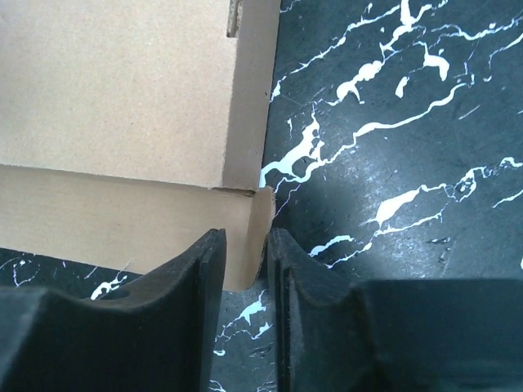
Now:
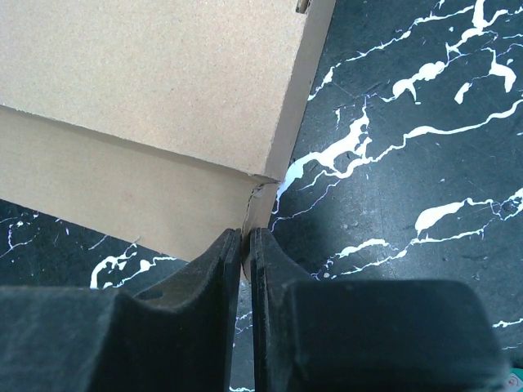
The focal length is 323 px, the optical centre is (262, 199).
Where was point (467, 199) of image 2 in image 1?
[421, 186]
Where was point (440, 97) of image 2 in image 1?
[382, 94]
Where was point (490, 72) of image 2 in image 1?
[424, 64]
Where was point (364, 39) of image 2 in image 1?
[304, 51]
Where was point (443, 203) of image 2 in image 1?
[399, 193]
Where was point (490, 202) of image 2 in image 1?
[444, 186]
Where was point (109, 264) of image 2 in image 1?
[104, 289]
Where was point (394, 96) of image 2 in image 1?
[339, 99]
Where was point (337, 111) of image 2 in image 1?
[288, 120]
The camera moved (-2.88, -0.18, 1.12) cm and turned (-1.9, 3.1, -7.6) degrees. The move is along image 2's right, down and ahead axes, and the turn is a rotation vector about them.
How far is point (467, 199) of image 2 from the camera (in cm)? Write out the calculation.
Same point in image 1: (421, 186)
Lens distortion: small
With the camera's turn undone = (421, 186) rotated by (1.9, -3.1, 7.6) degrees = (401, 195)
Parallax in x = 401 - 467 = -66 px
Pixels from centre = 401 - 262 = 139 px
Depth = (focal length * move right - pixels from centre * move ahead) / parallax = (323 * (-2.88) - 139 * 1.12) / (-66) = (-930.24 - 155.68) / (-66) = -1085.92 / (-66) = 16.5 cm
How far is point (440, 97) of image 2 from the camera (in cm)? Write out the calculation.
Same point in image 1: (382, 94)
Lens distortion: small
With the camera's turn undone = (382, 94) rotated by (1.9, -3.1, 7.6) degrees = (377, 100)
Parallax in x = 377 - 440 = -63 px
Pixels from centre = 377 - 262 = 115 px
Depth = (focal length * move right - pixels from centre * move ahead) / parallax = (323 * (-2.88) - 115 * 1.12) / (-63) = (-930.24 - 128.8) / (-63) = -1059.04 / (-63) = 16.8 cm
